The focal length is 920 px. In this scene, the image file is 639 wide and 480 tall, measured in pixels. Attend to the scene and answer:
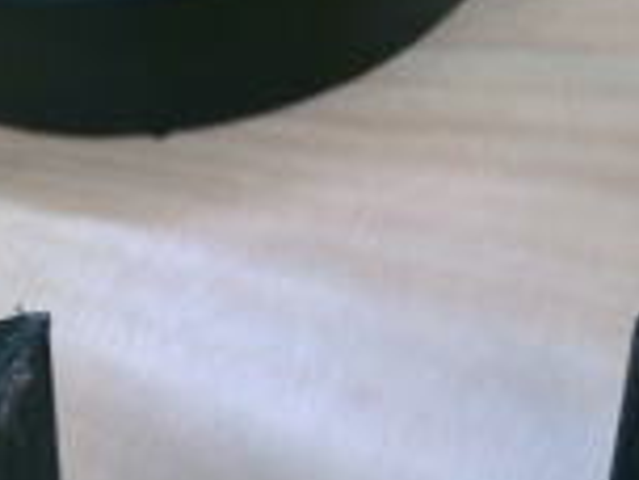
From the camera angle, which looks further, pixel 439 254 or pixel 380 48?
pixel 380 48

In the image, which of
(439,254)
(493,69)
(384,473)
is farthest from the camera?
(493,69)

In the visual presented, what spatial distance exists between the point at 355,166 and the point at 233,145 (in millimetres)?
22

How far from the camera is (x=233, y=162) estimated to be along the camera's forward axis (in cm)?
15.7

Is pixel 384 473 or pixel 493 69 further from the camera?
pixel 493 69

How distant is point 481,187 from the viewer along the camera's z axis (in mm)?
151

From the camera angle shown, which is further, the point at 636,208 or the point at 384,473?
the point at 636,208

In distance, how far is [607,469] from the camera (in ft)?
0.401

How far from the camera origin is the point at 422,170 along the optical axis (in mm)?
154

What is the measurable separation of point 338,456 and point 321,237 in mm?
37

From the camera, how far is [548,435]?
12.6 cm

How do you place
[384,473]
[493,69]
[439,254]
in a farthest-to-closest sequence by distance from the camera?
[493,69] > [439,254] > [384,473]

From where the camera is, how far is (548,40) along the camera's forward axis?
0.169m

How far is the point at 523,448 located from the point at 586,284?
0.028m

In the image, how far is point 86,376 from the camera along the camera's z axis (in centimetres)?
13.4

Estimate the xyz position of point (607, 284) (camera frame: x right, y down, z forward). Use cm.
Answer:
(4.3, 0.7, 13.9)

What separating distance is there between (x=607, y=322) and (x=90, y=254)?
0.080 meters

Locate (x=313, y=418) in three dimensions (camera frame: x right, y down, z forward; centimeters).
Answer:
(-0.1, 2.6, 12.9)

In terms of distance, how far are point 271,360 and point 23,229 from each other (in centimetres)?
4.9

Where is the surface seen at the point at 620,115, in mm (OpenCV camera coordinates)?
(49, -20, 158)

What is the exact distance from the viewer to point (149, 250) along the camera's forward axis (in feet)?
0.483

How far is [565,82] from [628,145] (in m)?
0.017

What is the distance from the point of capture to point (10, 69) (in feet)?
0.501
